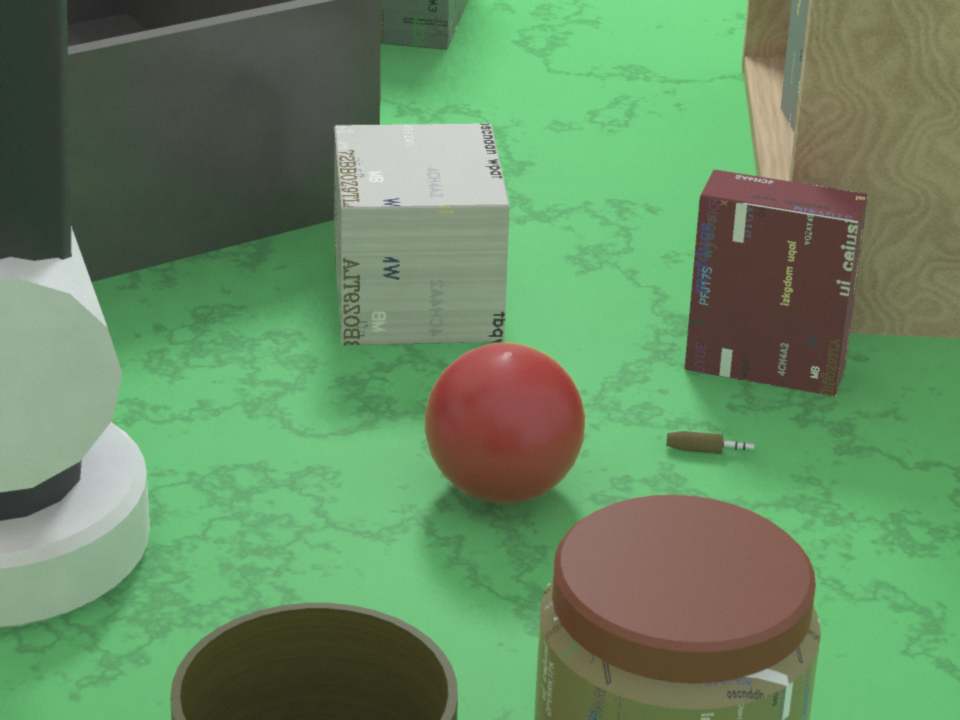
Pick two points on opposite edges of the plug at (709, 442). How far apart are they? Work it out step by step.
Actual size ≈ 3.8 cm
Opposite edges: (667, 439), (754, 447)
Apparent size = √((754 − 667)² + (447 − 439)²) = 87 px
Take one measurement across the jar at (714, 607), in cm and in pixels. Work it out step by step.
Actual size ≈ 8.2 cm
Opposite edges: (540, 607), (813, 607)
Apparent size = 813 − 540 = 273 px
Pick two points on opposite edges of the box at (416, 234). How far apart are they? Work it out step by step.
Actual size ≈ 7.9 cm
Opposite edges: (335, 235), (508, 233)
Apparent size = √((508 − 335)² + (235 − 233)²) = 173 px
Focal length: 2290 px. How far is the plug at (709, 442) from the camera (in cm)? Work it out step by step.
Depth = focal length × actual size ÷ apparent size = 2290 × 3.8 ÷ 87 = 100.0 cm
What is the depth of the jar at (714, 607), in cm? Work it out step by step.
Depth = focal length × actual size ÷ apparent size = 2290 × 8.2 ÷ 273 = 68.8 cm
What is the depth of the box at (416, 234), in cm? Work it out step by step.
Depth = focal length × actual size ÷ apparent size = 2290 × 7.9 ÷ 173 = 104.6 cm
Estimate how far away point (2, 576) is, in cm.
86.0
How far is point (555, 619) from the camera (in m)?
0.68
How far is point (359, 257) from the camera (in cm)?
104.1
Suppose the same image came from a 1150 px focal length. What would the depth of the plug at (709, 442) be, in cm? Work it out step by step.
Depth = focal length × actual size ÷ apparent size = 1150 × 3.8 ÷ 87 = 50.2 cm
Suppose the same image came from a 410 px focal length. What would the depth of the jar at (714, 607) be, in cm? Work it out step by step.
Depth = focal length × actual size ÷ apparent size = 410 × 8.2 ÷ 273 = 12.3 cm
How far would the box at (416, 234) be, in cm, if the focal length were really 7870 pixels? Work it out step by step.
Depth = focal length × actual size ÷ apparent size = 7870 × 7.9 ÷ 173 = 359.4 cm
